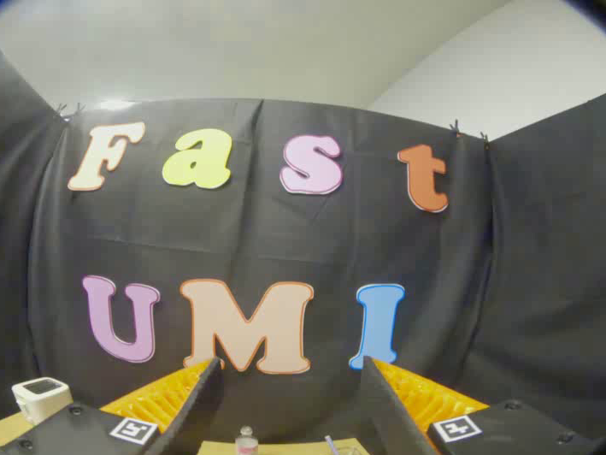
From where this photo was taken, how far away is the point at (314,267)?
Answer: The point at (314,267) sits about 0.760 m away.
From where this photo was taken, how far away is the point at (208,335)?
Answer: The point at (208,335) sits about 0.671 m away.
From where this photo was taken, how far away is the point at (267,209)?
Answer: The point at (267,209) sits about 0.789 m away.
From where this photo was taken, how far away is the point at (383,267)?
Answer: The point at (383,267) sits about 0.787 m away.
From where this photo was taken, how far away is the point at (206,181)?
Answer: The point at (206,181) sits about 0.779 m away.
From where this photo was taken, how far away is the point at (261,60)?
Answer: The point at (261,60) sits about 2.047 m away.
